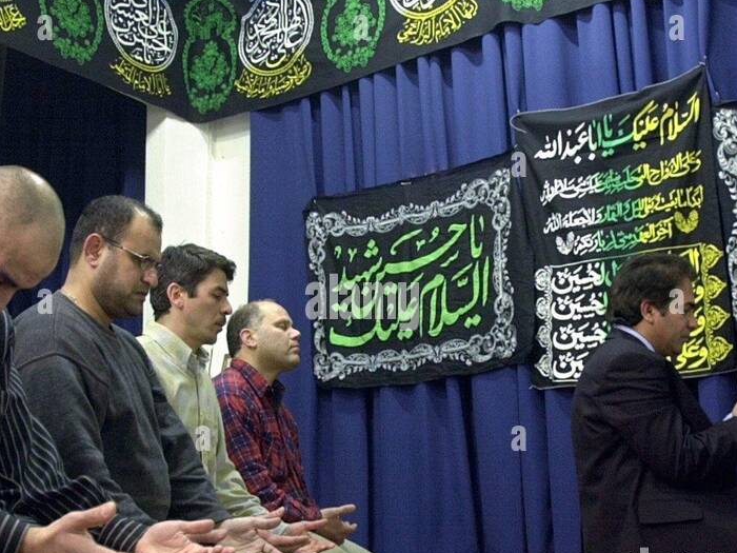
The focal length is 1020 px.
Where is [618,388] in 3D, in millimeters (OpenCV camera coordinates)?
(722, 323, 2932)

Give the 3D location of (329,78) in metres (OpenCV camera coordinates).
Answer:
(-0.20, -1.00, 5.27)

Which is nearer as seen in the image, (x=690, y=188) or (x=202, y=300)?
(x=202, y=300)

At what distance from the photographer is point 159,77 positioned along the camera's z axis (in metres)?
5.50

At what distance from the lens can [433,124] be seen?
4912mm

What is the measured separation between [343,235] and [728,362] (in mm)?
1992

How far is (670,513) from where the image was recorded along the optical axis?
280cm

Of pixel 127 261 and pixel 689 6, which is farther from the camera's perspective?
pixel 689 6

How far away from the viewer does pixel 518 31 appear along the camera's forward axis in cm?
472

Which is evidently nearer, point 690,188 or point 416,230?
point 690,188

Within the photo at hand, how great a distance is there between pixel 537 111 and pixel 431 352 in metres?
1.17

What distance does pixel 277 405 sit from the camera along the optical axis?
11.4 ft

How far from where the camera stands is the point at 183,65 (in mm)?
5661

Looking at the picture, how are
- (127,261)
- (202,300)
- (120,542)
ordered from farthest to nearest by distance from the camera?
(202,300)
(127,261)
(120,542)

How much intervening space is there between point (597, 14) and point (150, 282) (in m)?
2.72

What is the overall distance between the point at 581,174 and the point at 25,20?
263 centimetres

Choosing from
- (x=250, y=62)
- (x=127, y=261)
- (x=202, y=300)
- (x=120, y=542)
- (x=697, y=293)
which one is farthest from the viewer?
(x=250, y=62)

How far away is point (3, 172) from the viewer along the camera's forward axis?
66.4 inches

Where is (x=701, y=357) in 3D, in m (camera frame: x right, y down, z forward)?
(1.27, 0.31, 3.87)

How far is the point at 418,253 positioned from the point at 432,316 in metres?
0.31

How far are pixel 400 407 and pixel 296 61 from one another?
1.92 m

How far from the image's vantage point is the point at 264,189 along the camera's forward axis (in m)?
5.42

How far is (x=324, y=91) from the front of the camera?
209 inches
